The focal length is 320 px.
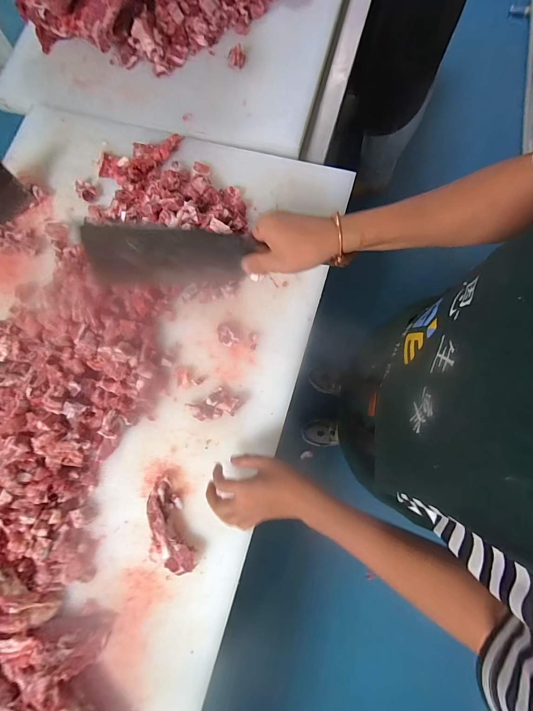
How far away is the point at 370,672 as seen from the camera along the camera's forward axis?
129.1cm

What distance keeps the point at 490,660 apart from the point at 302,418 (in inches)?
41.45

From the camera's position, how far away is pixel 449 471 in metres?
0.23

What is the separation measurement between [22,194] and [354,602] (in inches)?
76.77

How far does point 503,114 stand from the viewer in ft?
5.63

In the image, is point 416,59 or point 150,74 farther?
point 416,59

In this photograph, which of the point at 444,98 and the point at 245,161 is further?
the point at 444,98

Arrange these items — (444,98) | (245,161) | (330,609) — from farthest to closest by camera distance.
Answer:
(444,98)
(330,609)
(245,161)

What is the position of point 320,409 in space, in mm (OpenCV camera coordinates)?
(224, 224, 1311)

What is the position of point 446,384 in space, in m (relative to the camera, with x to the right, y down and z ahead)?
(0.145, 0.023, 0.255)

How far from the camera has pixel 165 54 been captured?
73.4cm

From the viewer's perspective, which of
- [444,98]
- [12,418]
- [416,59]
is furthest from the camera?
[444,98]

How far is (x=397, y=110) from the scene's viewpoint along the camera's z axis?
3.894ft

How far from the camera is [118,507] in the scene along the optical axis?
1.812ft

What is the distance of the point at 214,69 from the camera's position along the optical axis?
0.73 metres

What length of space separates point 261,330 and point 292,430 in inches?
31.05

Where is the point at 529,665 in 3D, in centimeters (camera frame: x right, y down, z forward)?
(18.9, 22.2, 22.8)

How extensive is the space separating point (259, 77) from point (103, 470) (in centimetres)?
91.4

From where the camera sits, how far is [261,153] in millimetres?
684

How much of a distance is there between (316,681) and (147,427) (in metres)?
1.47

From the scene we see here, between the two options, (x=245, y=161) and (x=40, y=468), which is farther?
(x=245, y=161)

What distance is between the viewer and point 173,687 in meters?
0.48

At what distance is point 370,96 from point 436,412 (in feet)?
4.48
